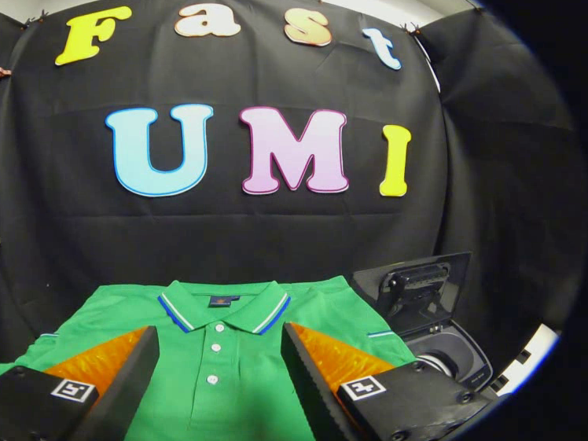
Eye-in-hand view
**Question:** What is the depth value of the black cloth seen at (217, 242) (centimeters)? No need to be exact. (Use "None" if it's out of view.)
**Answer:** approximately 81 centimeters

